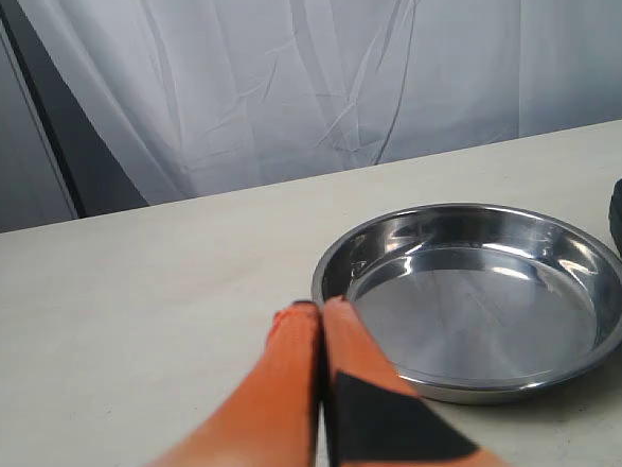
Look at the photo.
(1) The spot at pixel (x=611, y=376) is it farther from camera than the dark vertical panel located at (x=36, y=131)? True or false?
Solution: false
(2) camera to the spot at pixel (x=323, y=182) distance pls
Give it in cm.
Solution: 72.8 centimetres
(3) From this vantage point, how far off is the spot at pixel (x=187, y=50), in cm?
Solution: 72.1 centimetres
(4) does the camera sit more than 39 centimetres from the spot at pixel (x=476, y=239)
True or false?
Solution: true
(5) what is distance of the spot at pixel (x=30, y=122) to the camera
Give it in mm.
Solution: 782 millimetres
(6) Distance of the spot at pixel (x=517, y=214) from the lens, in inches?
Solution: 19.2 inches
